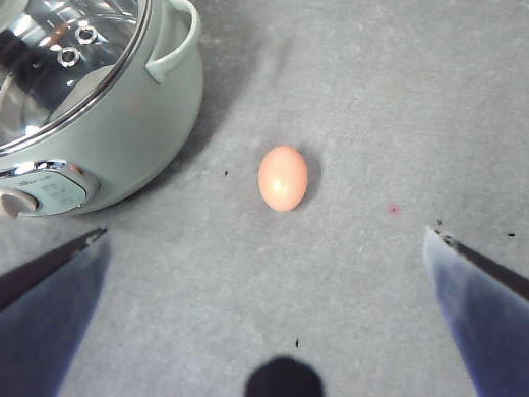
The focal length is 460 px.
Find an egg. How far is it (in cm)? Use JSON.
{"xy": [283, 167], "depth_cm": 38.4}
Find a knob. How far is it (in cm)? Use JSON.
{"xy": [9, 203], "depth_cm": 36.0}
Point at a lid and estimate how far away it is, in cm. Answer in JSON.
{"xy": [52, 35], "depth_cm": 45.0}
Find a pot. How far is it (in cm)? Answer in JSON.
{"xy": [74, 81], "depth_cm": 48.0}
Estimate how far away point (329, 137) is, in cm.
42.7
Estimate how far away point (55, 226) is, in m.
0.447
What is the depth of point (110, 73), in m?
0.336
